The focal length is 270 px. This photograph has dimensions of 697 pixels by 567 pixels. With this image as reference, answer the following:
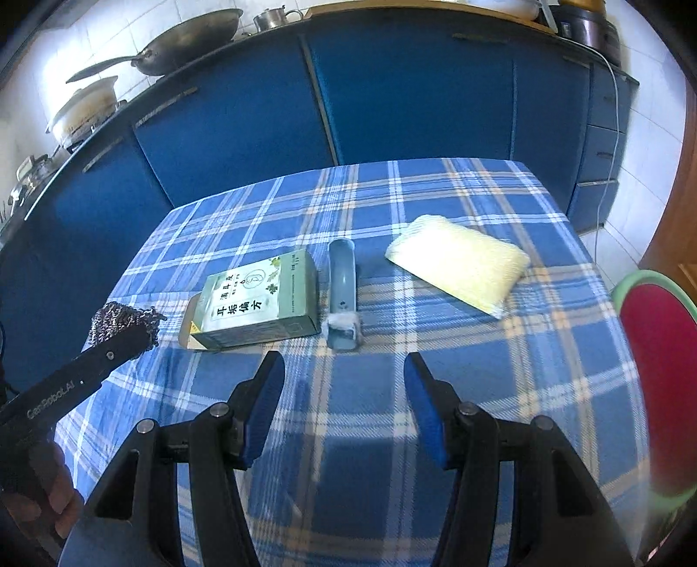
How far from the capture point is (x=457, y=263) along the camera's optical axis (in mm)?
151

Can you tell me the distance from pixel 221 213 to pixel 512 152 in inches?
27.62

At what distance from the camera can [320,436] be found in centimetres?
12.4

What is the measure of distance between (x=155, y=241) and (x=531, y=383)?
47.5 centimetres

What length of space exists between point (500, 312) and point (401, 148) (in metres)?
0.49

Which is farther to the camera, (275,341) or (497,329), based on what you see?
(275,341)

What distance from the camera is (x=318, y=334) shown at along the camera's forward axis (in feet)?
0.55

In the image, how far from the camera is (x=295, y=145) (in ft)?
1.56

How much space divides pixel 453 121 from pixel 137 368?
0.68 metres

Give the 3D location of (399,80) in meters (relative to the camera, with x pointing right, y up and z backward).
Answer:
(0.105, 0.405, -0.399)

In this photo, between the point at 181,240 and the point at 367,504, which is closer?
the point at 367,504

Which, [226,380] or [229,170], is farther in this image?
[229,170]

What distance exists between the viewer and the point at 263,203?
30.6 centimetres

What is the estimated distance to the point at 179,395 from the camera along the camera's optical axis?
0.512 feet

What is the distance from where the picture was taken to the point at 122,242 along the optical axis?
0.51m

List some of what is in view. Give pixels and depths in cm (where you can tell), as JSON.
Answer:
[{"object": "grey-blue tube", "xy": [343, 292], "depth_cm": 16.8}, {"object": "wok", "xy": [187, 48]}, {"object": "blue plaid table", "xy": [377, 458], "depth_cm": 11.1}, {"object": "yellow sponge", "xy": [462, 262], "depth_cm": 14.9}, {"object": "green carton", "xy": [262, 301], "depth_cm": 15.9}]

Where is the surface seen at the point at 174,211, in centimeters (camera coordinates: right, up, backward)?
(-31.0, 13.9, -39.6)

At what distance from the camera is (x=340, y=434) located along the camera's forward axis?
124mm
